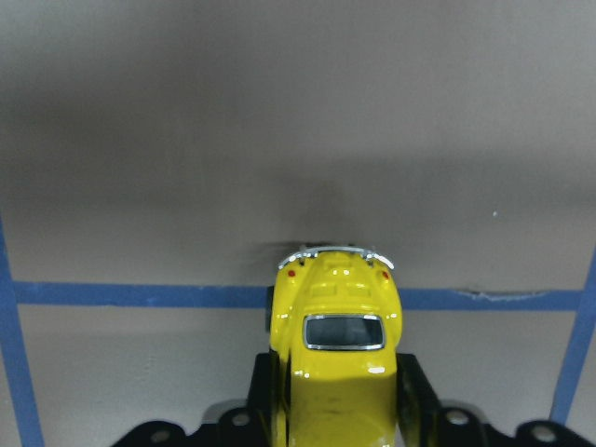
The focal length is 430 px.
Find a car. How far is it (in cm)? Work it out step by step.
Location: (336, 304)
Edges: (270, 346), (396, 346)
Apparent size = 396 - 270 = 126 px
Real size ≈ 4.1 cm
Distance = focal length * real size / apparent size = 430 * 4.1 / 126 = 14.0 cm
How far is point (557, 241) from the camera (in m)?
0.18
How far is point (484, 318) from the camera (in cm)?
18.6
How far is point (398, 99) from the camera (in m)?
0.15
